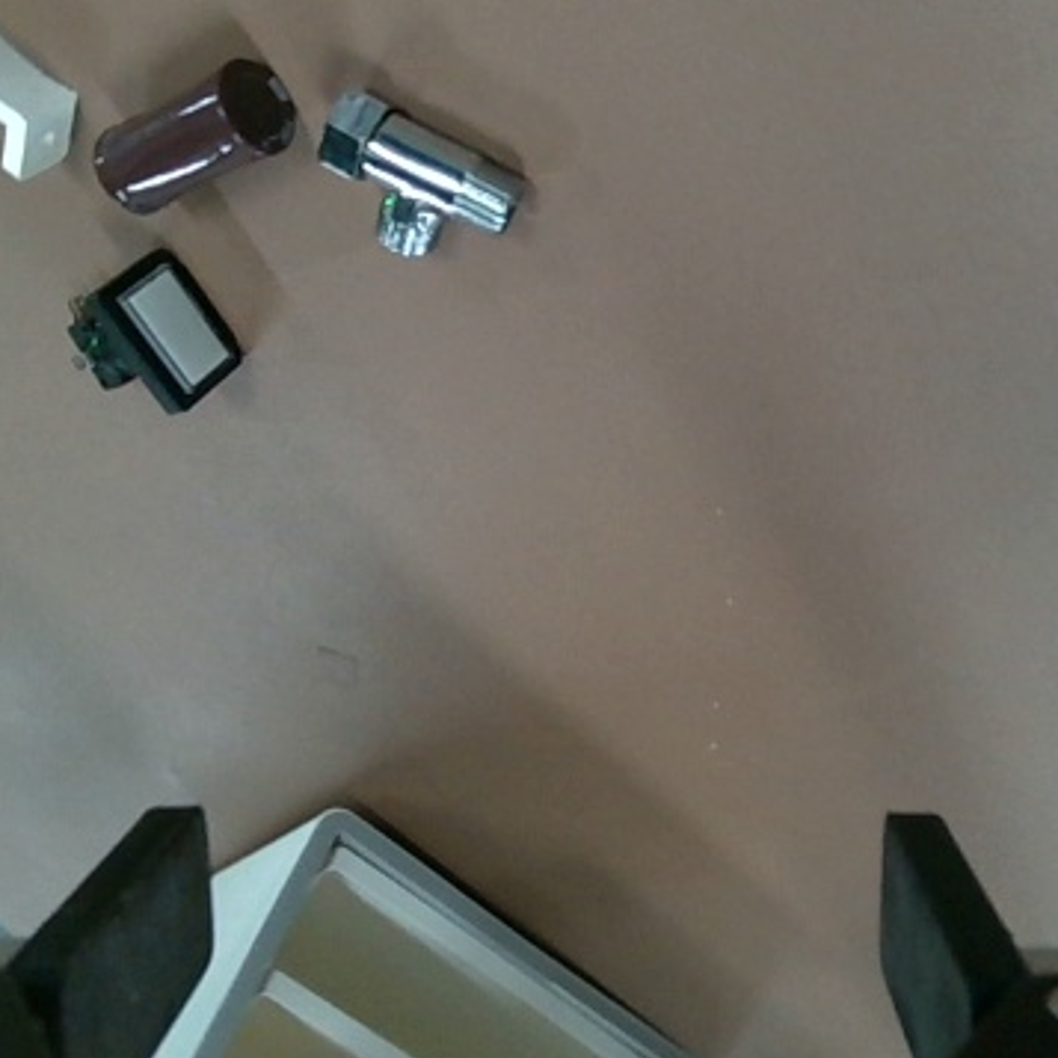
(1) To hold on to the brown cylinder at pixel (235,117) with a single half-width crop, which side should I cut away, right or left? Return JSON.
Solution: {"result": "right"}
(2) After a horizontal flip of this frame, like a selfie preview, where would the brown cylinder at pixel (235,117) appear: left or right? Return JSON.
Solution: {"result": "right"}
